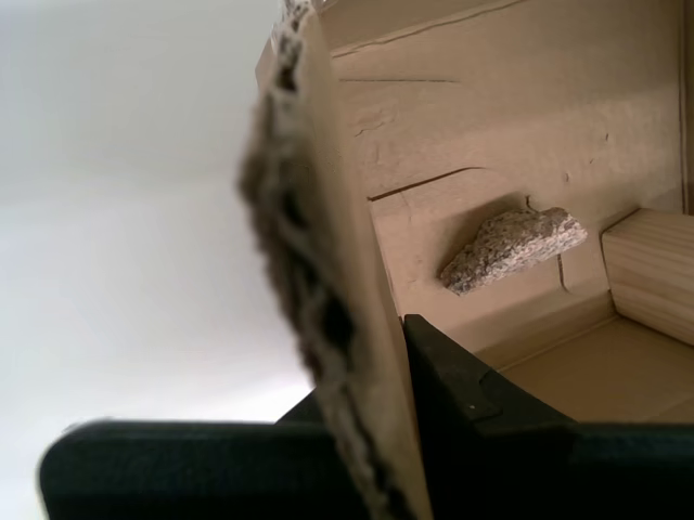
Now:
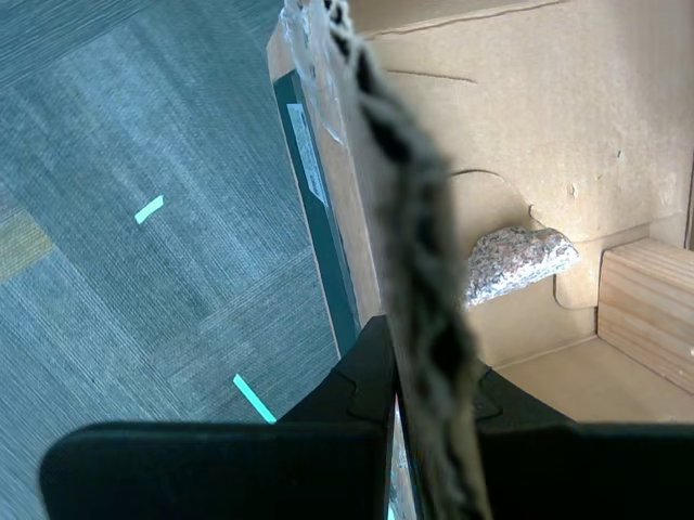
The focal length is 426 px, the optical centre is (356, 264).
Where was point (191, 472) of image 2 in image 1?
on the gripper
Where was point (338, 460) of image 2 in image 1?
on the gripper
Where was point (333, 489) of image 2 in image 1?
on the gripper
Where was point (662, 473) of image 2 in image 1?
on the gripper
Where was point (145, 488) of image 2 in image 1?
on the gripper
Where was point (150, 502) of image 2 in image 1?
on the gripper
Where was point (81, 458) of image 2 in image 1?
on the gripper
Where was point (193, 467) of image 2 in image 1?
on the gripper
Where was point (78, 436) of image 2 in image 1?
on the gripper
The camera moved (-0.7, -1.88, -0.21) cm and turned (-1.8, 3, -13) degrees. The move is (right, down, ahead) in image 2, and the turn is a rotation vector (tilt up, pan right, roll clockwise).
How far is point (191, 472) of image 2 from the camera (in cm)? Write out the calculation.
Same point in image 1: it moves with the camera, so can't triangulate
Estimated depth ≈ 3.4 cm
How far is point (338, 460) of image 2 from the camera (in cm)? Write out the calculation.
Same point in image 1: it moves with the camera, so can't triangulate
Estimated depth ≈ 3.4 cm
